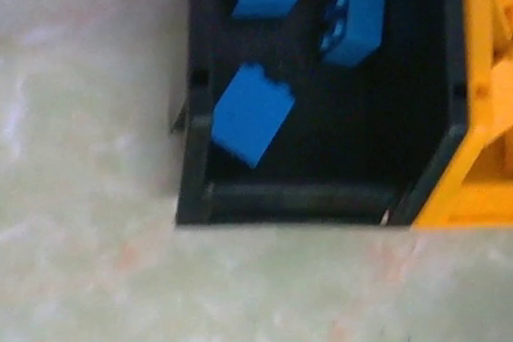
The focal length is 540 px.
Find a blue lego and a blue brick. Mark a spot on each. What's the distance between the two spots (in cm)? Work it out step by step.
Blue lego: pixel (252, 108), depth ≈ 25.7 cm
Blue brick: pixel (355, 15), depth ≈ 26.8 cm
Difference across the image ≈ 7.3 cm
Depth difference = 26.8 − 25.7 = 1.1 cm
Total distance = √(difference across the image² + depth difference²) = √(7.3² + 1.1²) = 7.4 cm
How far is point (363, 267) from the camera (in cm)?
29.9
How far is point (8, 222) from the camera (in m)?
0.268
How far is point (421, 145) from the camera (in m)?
0.245
